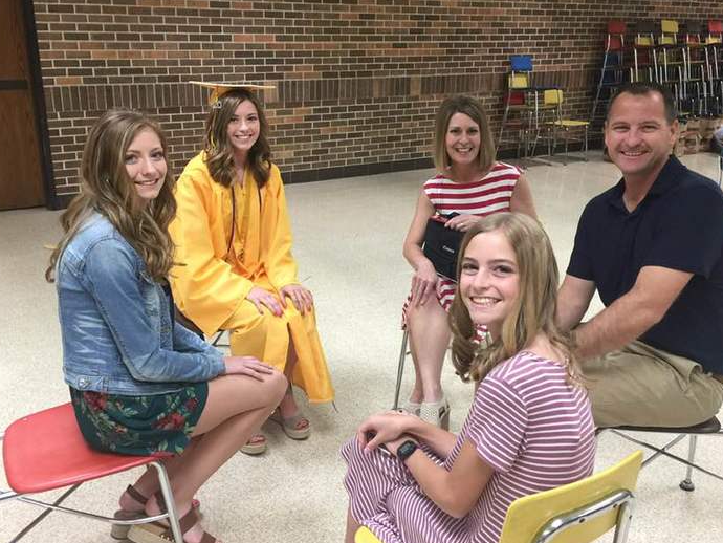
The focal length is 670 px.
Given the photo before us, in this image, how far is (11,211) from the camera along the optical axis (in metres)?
5.49

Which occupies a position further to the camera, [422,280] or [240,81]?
[240,81]

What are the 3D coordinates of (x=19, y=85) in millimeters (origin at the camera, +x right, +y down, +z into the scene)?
(-2724, -1481, 5236)

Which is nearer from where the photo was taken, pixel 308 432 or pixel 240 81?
pixel 308 432

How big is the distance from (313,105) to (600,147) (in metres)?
4.47

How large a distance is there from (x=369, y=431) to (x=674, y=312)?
924 millimetres

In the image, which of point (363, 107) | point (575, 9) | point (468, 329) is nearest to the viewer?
point (468, 329)

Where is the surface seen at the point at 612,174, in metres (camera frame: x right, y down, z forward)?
(2.82, -1.09, 7.51)

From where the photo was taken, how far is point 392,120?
7.13 meters

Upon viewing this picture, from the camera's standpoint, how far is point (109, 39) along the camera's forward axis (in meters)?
5.33

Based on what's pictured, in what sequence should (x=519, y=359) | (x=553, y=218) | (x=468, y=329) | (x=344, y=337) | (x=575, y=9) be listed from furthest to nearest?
(x=575, y=9) > (x=553, y=218) > (x=344, y=337) > (x=468, y=329) > (x=519, y=359)

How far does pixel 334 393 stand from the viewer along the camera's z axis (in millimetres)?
2826

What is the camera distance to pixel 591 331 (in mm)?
1764

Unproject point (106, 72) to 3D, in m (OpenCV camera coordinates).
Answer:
(-2.08, -1.62, 5.38)

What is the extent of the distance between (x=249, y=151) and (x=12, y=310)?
1927mm

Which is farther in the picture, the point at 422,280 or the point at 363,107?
the point at 363,107

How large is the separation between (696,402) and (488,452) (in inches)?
35.0

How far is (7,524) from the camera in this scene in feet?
6.76

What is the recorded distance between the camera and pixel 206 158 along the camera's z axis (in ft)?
8.08

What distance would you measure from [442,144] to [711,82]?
27.3 feet

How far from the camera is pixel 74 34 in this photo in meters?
5.17

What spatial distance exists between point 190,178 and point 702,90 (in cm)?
871

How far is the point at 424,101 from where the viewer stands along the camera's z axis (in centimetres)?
729
